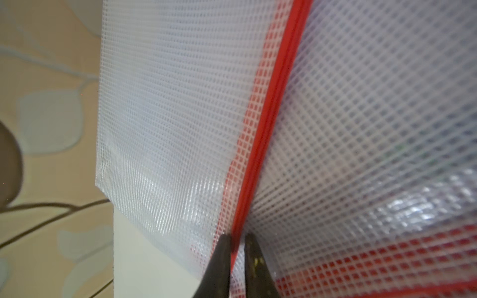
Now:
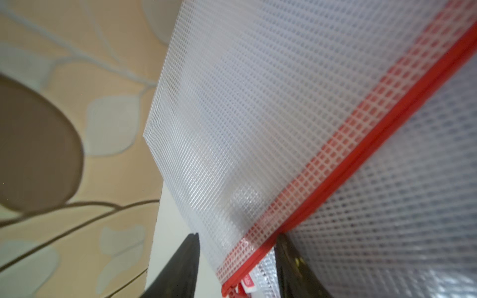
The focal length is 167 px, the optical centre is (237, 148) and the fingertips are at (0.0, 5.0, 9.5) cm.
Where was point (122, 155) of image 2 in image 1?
[68, 152]
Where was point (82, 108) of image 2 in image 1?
[11, 105]
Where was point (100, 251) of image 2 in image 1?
[61, 256]
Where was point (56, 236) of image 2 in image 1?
[2, 243]
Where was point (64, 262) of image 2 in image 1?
[17, 271]
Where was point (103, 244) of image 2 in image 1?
[64, 248]
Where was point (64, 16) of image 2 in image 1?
out of view
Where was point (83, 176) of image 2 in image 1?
[24, 176]
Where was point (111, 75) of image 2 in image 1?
[41, 69]
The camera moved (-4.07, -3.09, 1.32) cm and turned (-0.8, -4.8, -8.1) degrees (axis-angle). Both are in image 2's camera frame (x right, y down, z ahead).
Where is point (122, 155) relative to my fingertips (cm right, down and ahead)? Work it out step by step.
Same point in image 1: (68, 152)
Lens distortion: small
Corrected for the turn = (68, 152) rotated by (0.8, 4.8, 8.1) degrees = (95, 128)
Disparity in x = 95 - 122 = -27 px
Pixels from centre = 95 - 237 = -142 px
Depth = (focal length * move right - pixels from centre * move ahead) / disparity = (167 * (-4.07) - (-142) * 1.32) / (-27) = (-679.69 - (-187.44)) / (-27) = -492.25 / (-27) = 18.2 cm
Right of the camera = (x - centre x) * depth / focal length = (122 - 237) * 18.2 / 167 = -12.5 cm
Down from the camera = (y - centre y) * depth / focal length = (155 - 148) * 18.2 / 167 = 0.8 cm
From the fingertips = (right, down, depth) - fingertips = (-12.5, 0.8, 18.2) - (0.0, 5.0, 9.5) = (-12.5, -4.2, 8.7) cm
Between the fingers? no
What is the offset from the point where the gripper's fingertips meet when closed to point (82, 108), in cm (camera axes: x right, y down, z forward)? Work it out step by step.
Same point in image 1: (11, 105)
Lens distortion: small
Corrected for the turn = (11, 105) rotated by (0.8, 4.8, 8.1) degrees = (53, 79)
Disparity in x = 53 - 82 = -29 px
Pixels from centre = 53 - 237 = -184 px
Depth = (focal length * move right - pixels from centre * move ahead) / disparity = (167 * (-4.07) - (-184) * 1.32) / (-29) = (-679.69 - (-242.88)) / (-29) = -436.81 / (-29) = 15.1 cm
Right of the camera ~ -14.1 cm
Down from the camera ~ -3.4 cm
From the fingertips = (right, down, depth) - fingertips = (-14.1, -3.4, 15.1) - (0.0, 5.0, 9.5) = (-14.1, -8.4, 5.6) cm
Between the fingers? no
